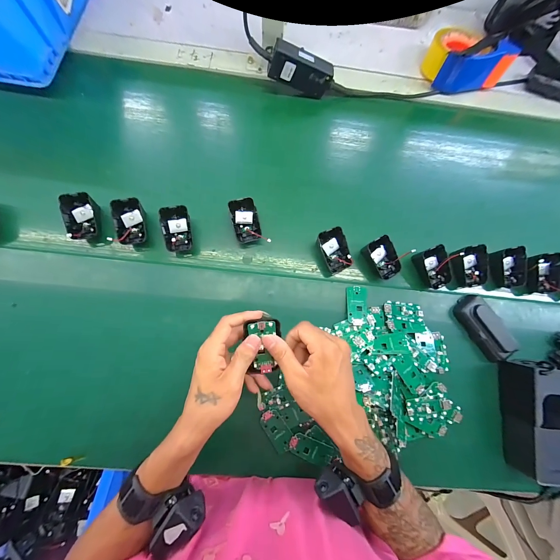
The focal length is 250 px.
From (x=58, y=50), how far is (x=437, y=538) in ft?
3.083

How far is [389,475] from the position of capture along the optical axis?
26.6cm

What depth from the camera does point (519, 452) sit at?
0.361m

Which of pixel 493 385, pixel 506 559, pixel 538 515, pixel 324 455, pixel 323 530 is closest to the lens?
pixel 323 530

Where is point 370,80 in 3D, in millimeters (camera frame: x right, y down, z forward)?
(184, -408, 502)

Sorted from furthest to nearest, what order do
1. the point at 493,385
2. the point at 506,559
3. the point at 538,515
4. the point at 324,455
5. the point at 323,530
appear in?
the point at 506,559, the point at 538,515, the point at 493,385, the point at 324,455, the point at 323,530

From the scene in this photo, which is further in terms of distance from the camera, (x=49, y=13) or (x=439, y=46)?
(x=439, y=46)

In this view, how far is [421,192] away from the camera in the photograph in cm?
57.3

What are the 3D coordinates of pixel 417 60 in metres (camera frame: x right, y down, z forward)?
(0.306, -0.489, 0.547)

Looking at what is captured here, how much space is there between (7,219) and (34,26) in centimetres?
32.4

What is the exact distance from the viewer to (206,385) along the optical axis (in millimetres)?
257

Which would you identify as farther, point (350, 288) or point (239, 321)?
point (350, 288)

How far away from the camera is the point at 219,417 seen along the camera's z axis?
0.253 metres

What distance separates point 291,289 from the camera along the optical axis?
0.400 metres

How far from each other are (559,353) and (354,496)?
41.7 cm

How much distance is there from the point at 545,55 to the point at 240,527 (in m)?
1.092

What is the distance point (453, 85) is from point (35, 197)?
1.045 metres

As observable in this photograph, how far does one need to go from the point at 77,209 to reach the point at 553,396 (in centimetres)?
76.4

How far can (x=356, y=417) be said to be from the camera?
0.877ft

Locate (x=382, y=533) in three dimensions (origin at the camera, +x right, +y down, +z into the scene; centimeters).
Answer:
(11.6, 28.9, 27.9)

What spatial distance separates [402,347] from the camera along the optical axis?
14.85 inches

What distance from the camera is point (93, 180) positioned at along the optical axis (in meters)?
0.709

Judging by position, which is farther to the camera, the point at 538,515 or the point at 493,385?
the point at 538,515
